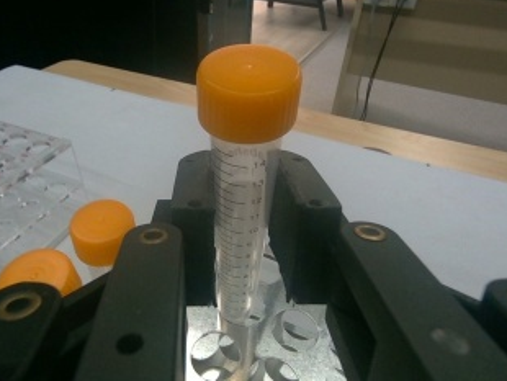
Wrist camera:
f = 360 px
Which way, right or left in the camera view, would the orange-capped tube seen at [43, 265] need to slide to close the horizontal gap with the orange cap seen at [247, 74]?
Right
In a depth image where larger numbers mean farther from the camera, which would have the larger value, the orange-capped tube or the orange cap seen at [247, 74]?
The orange-capped tube
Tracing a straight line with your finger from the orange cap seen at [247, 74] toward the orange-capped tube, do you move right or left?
Left
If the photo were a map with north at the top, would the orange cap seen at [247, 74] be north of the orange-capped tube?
Yes
